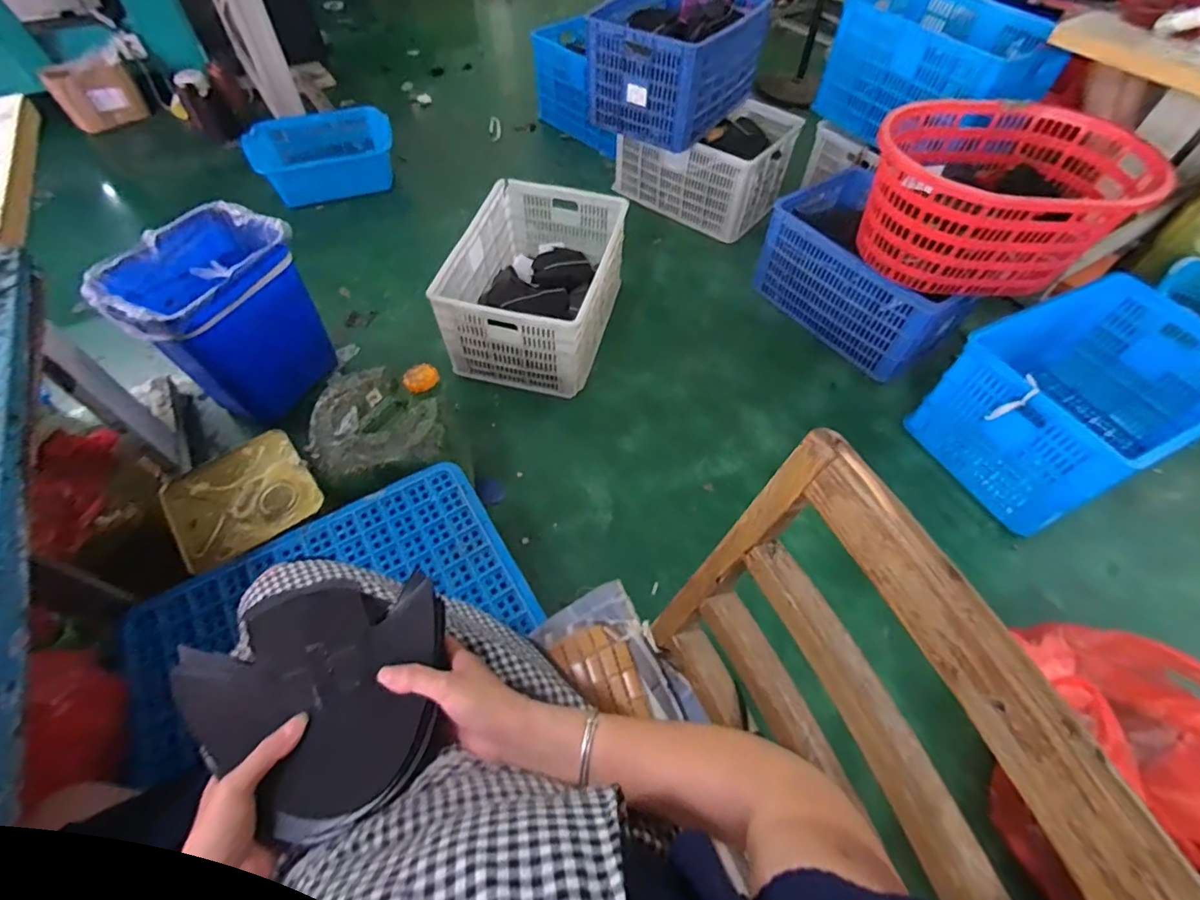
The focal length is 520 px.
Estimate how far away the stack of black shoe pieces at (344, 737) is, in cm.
43.1
